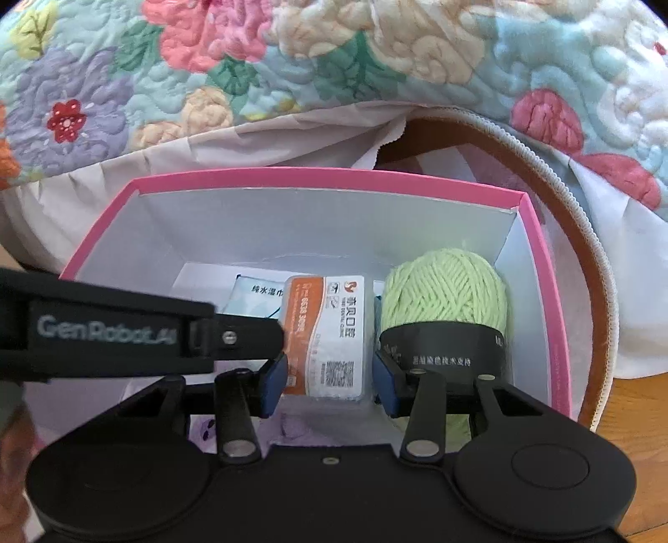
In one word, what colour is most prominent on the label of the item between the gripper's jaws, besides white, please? Orange
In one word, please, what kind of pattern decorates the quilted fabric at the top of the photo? Floral
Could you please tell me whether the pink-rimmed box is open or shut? The pink-rimmed box is open at the top.
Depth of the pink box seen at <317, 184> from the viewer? Approximately 0.176 m.
